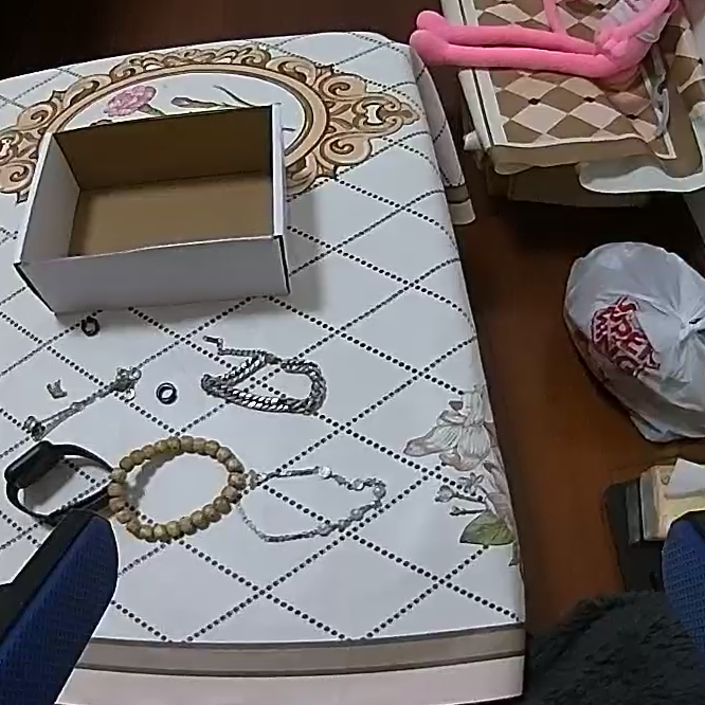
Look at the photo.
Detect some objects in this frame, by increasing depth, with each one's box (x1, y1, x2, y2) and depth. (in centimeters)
1. wooden bead bracelet: [106, 435, 248, 542]; 37.6 cm
2. silver chain bracelet: [200, 336, 327, 415]; 41.7 cm
3. white cardboard box: [15, 106, 289, 315]; 48.0 cm

